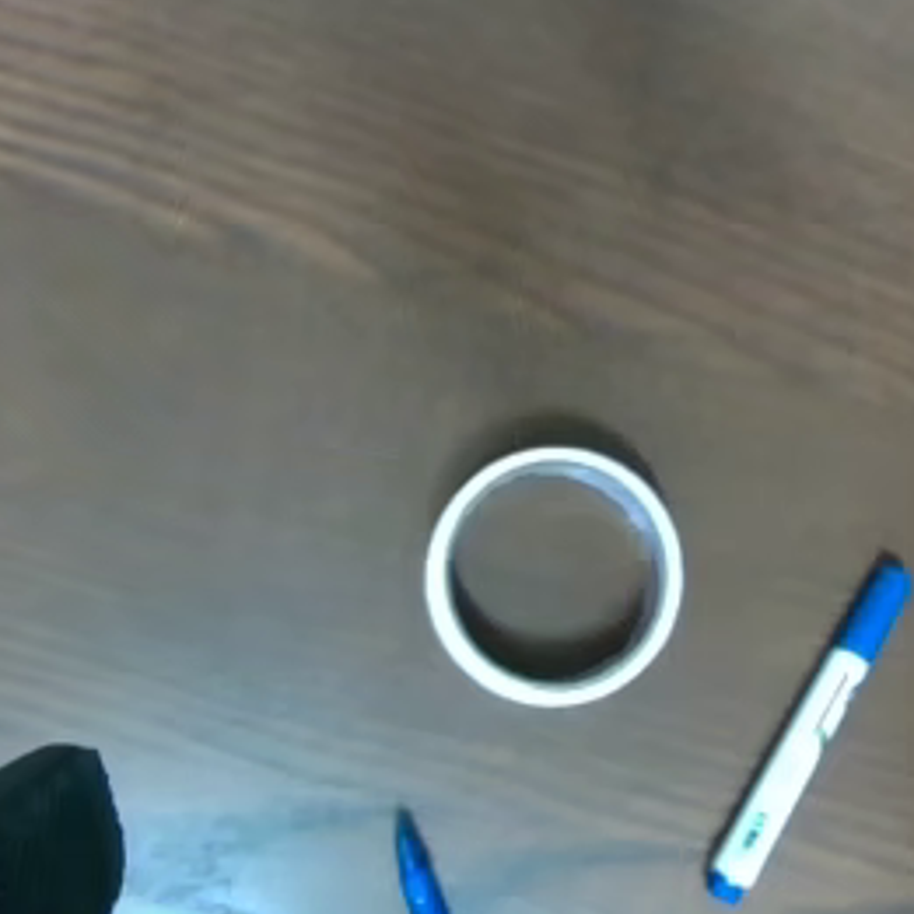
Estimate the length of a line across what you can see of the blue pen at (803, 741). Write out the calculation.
Real size ~ 14.2 cm
Endpoints: (717, 899), (901, 564)
Apparent size = sqrt((901 - 717)**2 + (899 - 564)**2) = 382 px
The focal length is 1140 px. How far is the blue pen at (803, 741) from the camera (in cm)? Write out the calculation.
Depth = focal length * real size / apparent size = 1140 * 14.2 / 382 = 42.4 cm
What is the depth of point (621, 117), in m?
0.46
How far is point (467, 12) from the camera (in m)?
0.46
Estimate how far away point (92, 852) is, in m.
0.09
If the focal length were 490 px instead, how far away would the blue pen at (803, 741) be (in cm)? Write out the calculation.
Depth = focal length * real size / apparent size = 490 * 14.2 / 382 = 18.2 cm
